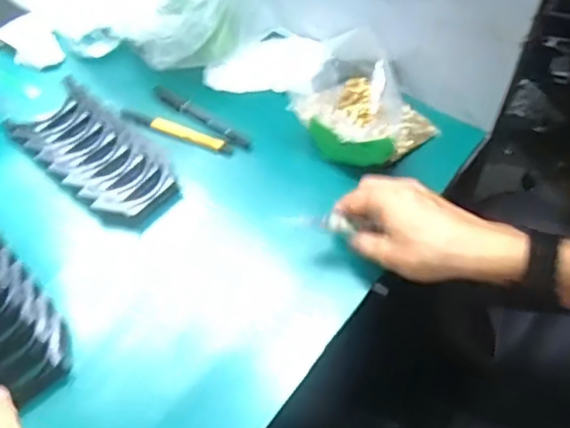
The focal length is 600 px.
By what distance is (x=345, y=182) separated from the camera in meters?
0.589

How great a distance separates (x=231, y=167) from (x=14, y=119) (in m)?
0.254

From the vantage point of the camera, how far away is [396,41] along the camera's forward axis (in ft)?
2.049

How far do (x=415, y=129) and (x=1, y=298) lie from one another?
0.421 m

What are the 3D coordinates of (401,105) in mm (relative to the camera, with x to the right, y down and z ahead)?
(120, -111, 621)

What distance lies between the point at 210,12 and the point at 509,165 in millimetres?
799

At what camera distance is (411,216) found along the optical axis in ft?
1.488

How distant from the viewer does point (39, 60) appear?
703 millimetres

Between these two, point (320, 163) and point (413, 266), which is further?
point (320, 163)

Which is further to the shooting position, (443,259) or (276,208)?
(276,208)

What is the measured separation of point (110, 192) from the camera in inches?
22.71

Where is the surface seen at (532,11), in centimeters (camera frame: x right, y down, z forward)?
(20.4, -16.7, 49.7)

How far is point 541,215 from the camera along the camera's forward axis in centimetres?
119.8

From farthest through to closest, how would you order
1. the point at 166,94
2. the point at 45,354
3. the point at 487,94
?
the point at 166,94 → the point at 487,94 → the point at 45,354

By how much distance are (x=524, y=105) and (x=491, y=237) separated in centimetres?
96.8

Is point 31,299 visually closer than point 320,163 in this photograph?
Yes

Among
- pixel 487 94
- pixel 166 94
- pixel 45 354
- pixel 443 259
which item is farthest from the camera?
pixel 166 94

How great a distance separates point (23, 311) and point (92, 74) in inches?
11.99

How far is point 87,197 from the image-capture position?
586 mm

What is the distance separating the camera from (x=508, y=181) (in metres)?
1.197

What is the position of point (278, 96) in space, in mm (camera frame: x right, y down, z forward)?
(-7, -128, 656)

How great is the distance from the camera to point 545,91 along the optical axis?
1317 mm

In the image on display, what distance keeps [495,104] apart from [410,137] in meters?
0.087
